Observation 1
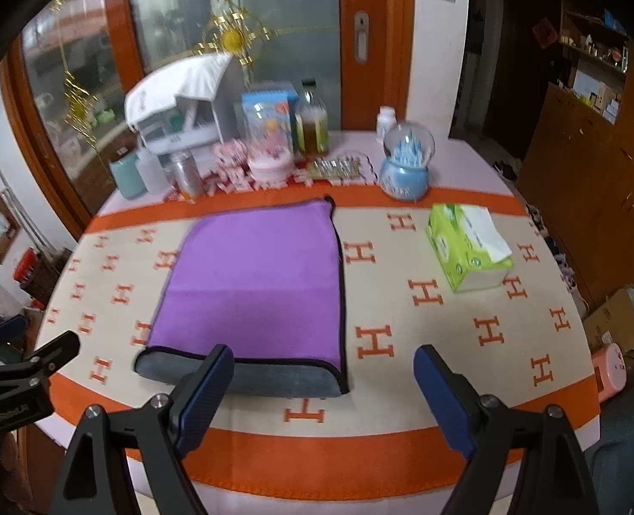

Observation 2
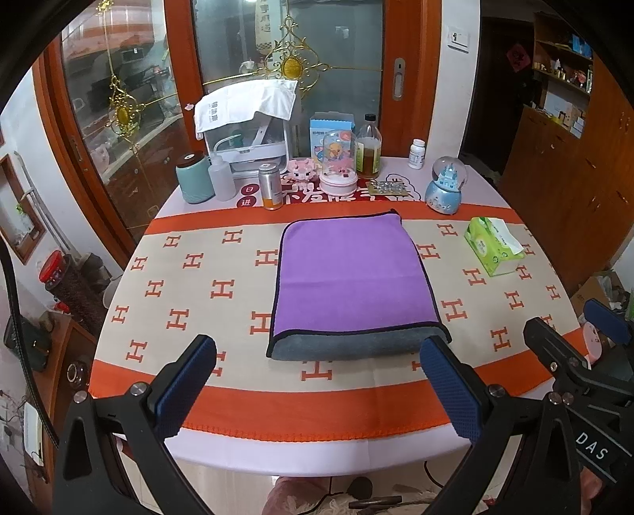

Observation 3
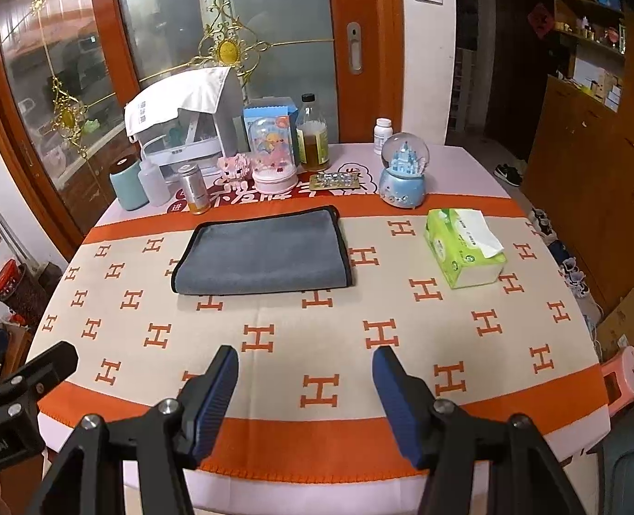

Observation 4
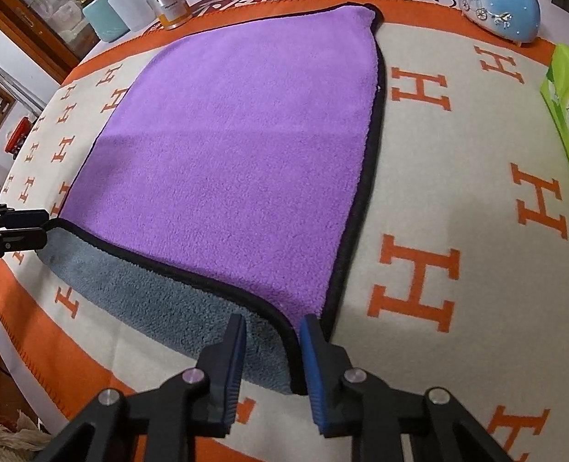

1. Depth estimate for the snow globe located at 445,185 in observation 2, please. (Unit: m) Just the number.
0.537
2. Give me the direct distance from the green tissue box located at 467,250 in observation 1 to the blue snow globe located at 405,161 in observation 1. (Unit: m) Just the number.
0.213
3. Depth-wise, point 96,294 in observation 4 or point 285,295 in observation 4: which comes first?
point 285,295 in observation 4
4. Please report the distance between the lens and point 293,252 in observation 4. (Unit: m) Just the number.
0.152
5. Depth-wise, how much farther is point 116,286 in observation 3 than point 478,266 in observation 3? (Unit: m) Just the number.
0.088
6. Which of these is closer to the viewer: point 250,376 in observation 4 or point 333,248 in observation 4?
point 250,376 in observation 4
